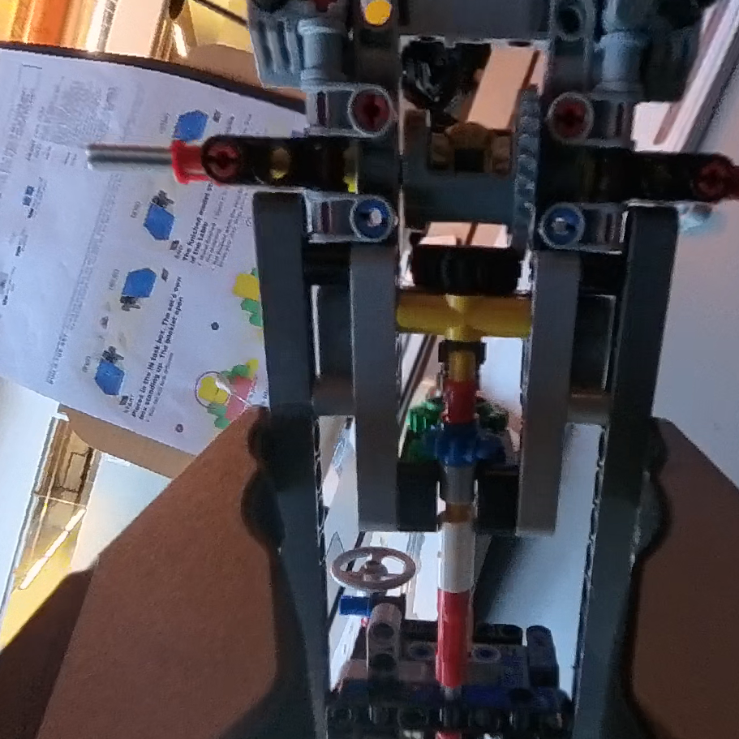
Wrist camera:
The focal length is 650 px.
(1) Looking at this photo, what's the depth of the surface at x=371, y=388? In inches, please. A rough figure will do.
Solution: 5
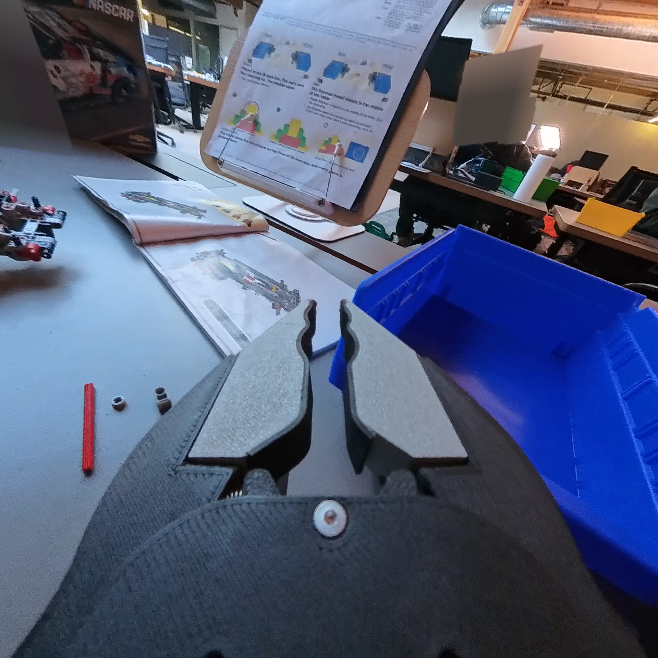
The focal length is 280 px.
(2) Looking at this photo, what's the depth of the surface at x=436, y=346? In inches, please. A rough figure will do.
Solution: 12
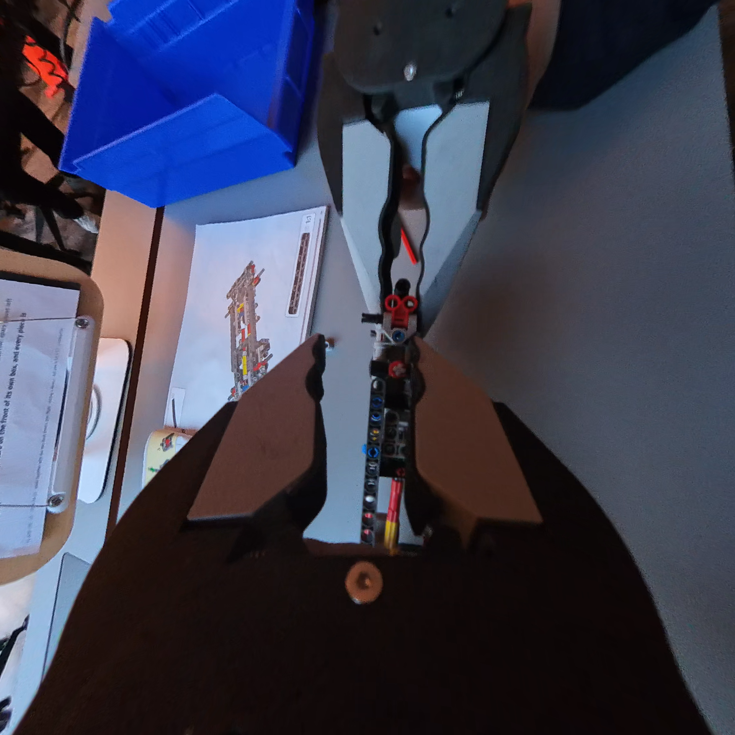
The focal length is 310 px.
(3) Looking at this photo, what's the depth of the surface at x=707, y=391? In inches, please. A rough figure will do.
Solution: 7
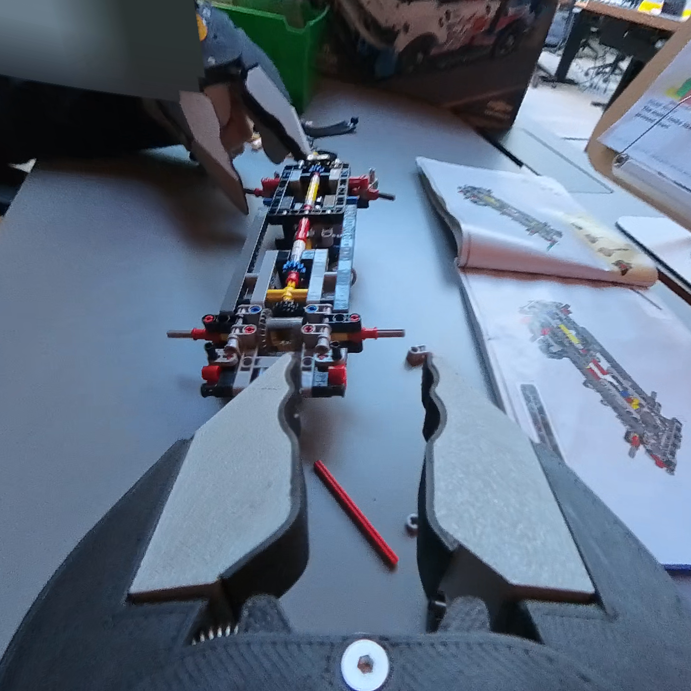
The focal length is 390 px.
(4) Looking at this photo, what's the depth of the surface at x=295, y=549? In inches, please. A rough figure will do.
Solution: 3
